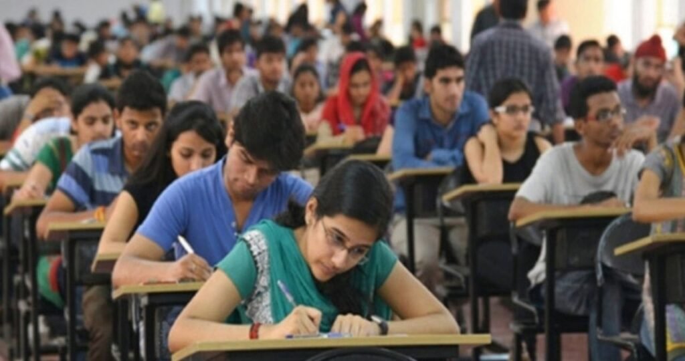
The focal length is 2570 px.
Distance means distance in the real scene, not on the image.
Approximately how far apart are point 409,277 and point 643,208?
1.79 m

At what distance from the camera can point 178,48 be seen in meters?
29.4

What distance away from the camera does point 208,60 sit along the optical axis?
771 inches

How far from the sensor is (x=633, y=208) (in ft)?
24.3

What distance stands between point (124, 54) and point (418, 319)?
19947 mm

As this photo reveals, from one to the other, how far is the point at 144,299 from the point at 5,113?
759 centimetres

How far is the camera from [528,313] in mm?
8822

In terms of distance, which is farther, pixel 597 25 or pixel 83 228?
pixel 597 25

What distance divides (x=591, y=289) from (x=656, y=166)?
1.00 meters

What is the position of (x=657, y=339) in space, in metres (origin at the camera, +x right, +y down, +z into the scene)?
(0.85, 0.43, 6.91)

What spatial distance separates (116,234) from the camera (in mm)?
7207

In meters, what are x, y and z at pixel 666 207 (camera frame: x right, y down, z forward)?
(0.91, 0.08, 7.21)

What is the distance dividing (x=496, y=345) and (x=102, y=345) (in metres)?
2.48

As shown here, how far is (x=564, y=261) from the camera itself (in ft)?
26.9

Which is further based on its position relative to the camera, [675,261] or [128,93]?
[128,93]

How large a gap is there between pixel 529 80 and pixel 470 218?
2996 millimetres

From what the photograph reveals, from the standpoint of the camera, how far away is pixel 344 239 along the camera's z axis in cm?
529

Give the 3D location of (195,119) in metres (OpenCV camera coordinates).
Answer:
(-0.41, -0.17, 7.27)

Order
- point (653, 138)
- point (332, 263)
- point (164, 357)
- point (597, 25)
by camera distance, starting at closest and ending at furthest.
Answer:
1. point (332, 263)
2. point (164, 357)
3. point (653, 138)
4. point (597, 25)

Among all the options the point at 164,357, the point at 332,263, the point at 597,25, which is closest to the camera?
the point at 332,263

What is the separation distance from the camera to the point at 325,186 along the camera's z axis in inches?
212

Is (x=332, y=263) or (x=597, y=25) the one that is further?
(x=597, y=25)

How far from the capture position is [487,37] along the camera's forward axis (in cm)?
1231
